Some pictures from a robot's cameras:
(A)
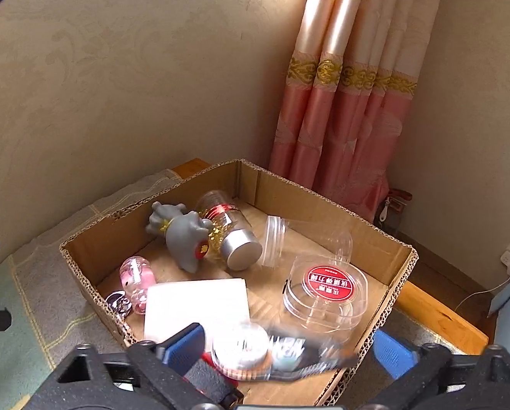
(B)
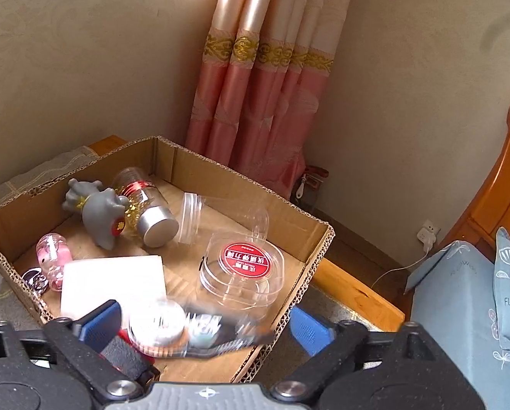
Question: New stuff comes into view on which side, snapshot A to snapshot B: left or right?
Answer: right

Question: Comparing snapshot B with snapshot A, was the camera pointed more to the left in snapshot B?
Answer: no

